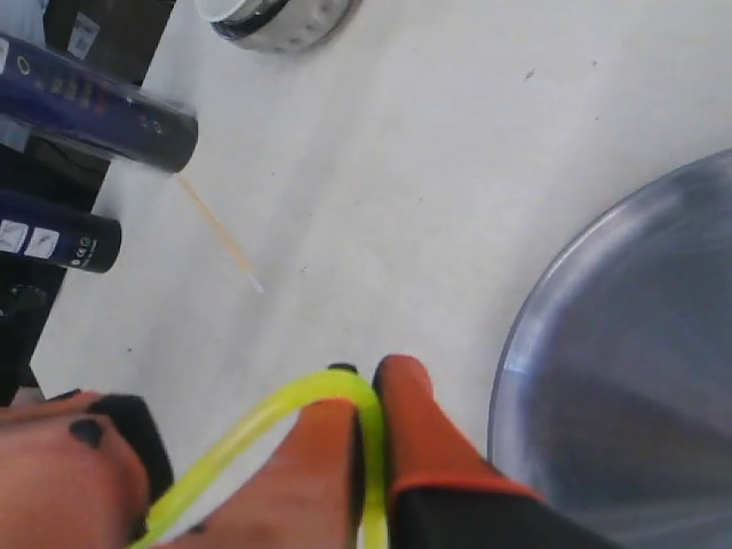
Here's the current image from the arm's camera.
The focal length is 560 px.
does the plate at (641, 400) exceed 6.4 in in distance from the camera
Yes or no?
yes
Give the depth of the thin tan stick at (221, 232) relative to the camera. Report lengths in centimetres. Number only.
53
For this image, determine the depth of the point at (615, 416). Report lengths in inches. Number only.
10
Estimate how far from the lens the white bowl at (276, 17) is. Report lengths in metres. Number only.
0.44
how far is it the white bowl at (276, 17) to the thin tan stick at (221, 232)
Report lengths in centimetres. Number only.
20
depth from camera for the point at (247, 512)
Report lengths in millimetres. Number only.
66
